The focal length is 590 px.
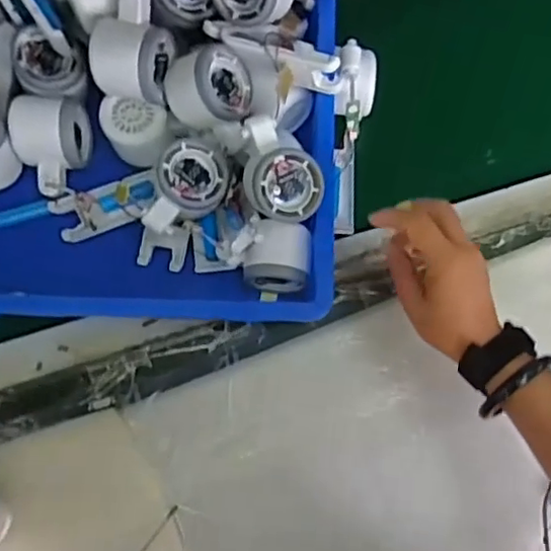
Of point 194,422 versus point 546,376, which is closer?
point 546,376

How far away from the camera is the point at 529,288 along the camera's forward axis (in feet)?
1.85

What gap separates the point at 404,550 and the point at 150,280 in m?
0.35

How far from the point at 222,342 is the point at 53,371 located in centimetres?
15.3

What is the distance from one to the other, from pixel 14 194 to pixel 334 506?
406 millimetres

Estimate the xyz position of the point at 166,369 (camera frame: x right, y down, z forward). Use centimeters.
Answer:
(-9.6, 8.9, 55.5)

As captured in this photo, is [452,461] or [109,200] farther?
[109,200]

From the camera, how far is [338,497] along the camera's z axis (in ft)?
1.76

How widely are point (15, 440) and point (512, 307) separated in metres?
0.47

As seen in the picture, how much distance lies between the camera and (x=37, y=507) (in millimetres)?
526

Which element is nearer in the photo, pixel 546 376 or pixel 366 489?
pixel 546 376

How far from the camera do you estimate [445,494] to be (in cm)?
52.1

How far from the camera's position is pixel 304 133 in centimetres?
59.8

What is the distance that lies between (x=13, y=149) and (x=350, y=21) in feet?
1.53

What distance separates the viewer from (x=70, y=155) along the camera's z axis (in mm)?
571

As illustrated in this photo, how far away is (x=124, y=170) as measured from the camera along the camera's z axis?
60.3cm

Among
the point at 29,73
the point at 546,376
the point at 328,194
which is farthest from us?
the point at 29,73

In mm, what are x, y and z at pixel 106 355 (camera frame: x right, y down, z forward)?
(-152, 78, 571)

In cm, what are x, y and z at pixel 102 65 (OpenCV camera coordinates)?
(-13.5, -16.6, 54.6)

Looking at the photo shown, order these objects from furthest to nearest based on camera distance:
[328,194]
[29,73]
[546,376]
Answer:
[29,73], [328,194], [546,376]

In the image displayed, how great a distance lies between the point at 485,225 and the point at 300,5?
10.47 inches

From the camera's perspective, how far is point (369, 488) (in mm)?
538

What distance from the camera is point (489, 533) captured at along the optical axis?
49.7cm
